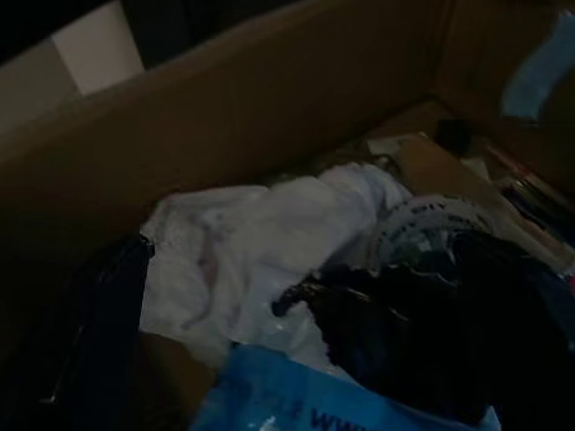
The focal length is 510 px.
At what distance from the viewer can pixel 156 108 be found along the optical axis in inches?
11.78

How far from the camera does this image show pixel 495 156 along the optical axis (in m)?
0.46

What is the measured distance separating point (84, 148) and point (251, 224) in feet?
0.39

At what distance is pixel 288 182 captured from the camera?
0.35m

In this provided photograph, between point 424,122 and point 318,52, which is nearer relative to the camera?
point 318,52

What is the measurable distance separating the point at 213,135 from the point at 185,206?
0.195 ft

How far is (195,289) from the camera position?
0.32 meters

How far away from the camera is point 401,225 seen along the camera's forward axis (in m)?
0.33

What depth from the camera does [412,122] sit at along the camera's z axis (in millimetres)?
477

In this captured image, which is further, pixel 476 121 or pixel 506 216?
pixel 476 121

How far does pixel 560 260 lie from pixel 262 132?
218 mm

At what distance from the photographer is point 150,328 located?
31.7 cm

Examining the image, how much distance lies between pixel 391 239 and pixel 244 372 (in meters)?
0.12

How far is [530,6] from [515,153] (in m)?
0.14

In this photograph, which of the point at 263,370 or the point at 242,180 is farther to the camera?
the point at 242,180

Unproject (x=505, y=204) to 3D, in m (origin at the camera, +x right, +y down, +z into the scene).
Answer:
(0.153, -0.008, 0.369)

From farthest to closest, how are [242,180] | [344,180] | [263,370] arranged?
[242,180] → [344,180] → [263,370]

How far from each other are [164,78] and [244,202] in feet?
0.35

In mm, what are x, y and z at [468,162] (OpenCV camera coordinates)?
(148, -44, 426)

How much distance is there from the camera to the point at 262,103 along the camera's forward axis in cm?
35.5

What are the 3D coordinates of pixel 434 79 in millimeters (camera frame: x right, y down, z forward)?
(135, -125, 472)

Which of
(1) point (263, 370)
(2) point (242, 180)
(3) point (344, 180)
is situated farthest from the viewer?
(2) point (242, 180)

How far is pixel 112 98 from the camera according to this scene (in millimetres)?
284
